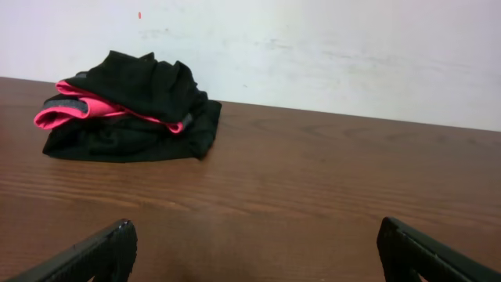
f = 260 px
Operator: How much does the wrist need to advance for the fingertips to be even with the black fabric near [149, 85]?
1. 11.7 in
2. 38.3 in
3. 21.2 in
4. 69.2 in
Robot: 1.
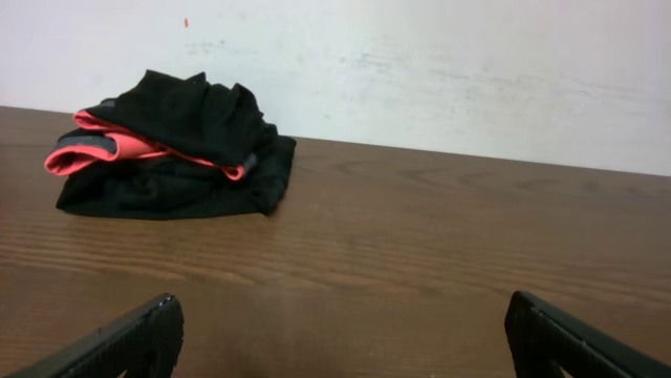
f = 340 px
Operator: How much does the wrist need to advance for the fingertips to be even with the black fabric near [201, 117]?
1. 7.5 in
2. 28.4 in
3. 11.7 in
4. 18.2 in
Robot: 3.
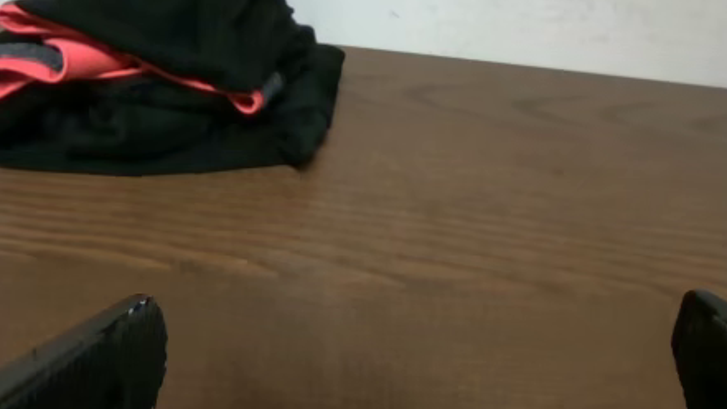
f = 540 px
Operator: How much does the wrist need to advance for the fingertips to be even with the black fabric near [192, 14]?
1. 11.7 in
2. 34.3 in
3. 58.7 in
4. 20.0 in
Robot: 1.
